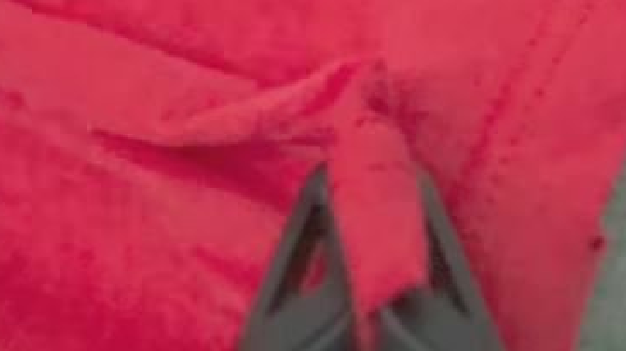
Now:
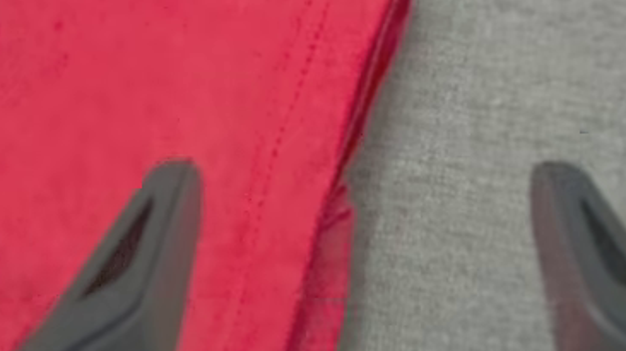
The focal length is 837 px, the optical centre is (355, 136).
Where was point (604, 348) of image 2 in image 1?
on the gripper
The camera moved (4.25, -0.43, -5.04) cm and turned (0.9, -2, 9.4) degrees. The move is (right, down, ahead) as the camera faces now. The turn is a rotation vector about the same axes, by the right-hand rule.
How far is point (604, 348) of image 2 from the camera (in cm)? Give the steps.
Match in image 1: it moves with the camera, so can't triangulate
Estimated depth ≈ 8.2 cm
